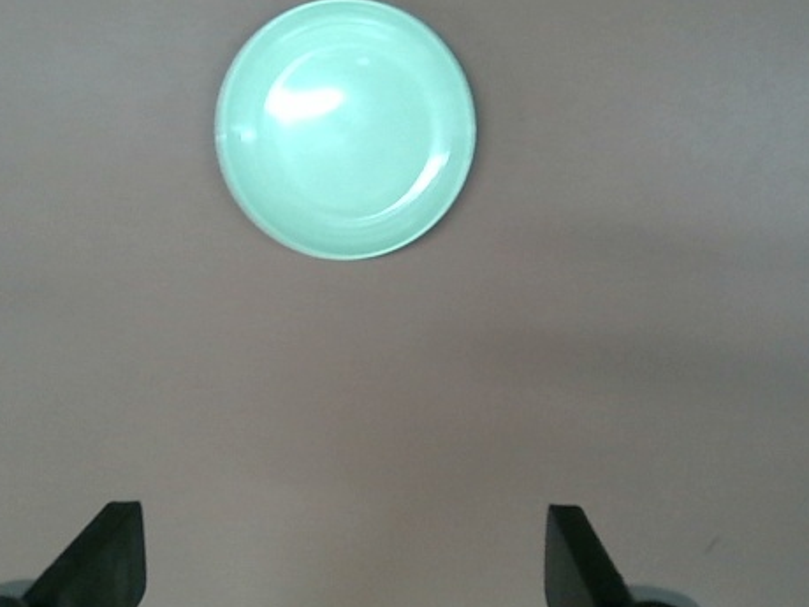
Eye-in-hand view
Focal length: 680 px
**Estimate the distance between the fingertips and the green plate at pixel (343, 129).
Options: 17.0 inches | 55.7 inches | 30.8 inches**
17.0 inches

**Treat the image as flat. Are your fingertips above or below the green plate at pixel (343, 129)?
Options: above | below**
below

